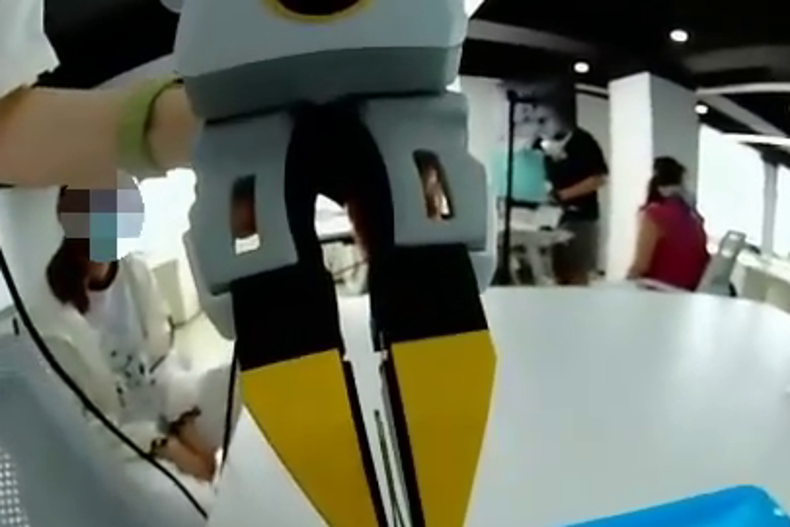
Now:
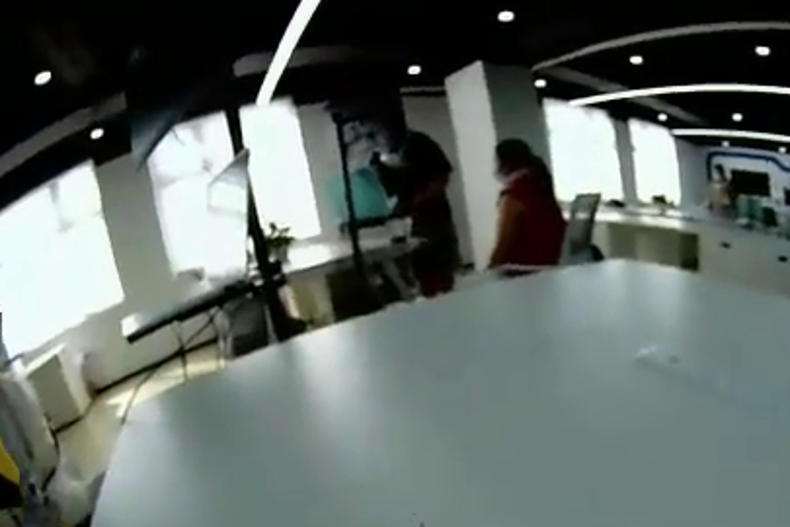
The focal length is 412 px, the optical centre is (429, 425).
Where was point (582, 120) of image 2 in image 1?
[734, 156]
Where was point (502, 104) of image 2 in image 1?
[662, 120]
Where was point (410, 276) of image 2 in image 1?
[548, 267]
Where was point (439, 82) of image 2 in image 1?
[604, 85]
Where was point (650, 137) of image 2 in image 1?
out of view
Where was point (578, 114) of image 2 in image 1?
[732, 149]
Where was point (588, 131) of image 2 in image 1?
[738, 169]
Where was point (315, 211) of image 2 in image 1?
hidden
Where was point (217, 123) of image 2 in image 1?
hidden
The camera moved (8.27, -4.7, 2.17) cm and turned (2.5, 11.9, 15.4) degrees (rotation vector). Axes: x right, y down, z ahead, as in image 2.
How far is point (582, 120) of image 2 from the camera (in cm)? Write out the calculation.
Same point in image 1: (734, 156)
Lens distortion: too large to triangulate
Depth ~ 362.1 cm
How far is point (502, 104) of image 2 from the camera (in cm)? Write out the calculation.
Same point in image 1: (662, 120)
Lens distortion: too large to triangulate
Depth ~ 286.6 cm
